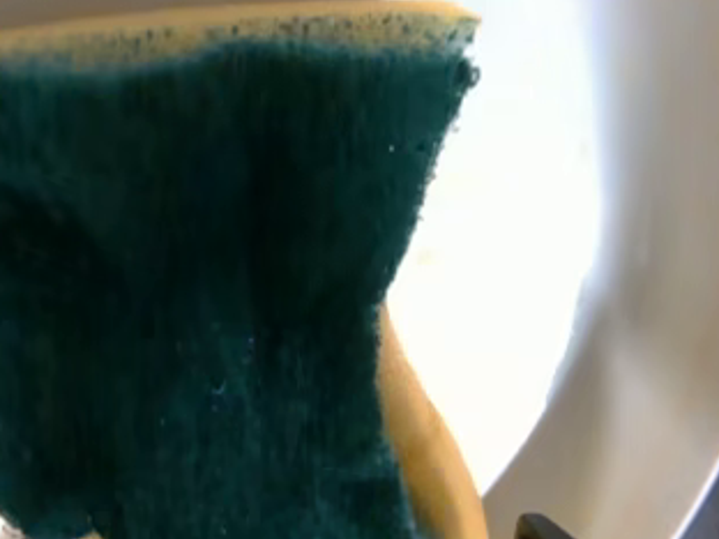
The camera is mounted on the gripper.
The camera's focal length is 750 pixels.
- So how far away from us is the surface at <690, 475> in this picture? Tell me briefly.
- The surface at <690, 475> is at a depth of 0.128 m.
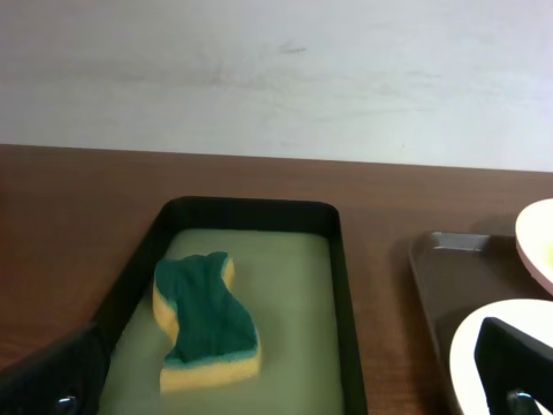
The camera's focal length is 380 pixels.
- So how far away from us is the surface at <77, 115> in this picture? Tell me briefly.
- The surface at <77, 115> is at a depth of 0.633 m.
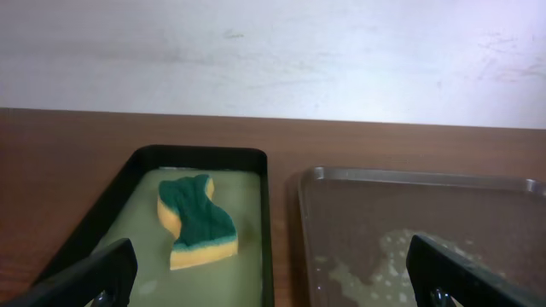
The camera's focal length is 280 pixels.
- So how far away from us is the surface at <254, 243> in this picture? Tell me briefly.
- The surface at <254, 243> is at a depth of 0.309 m.
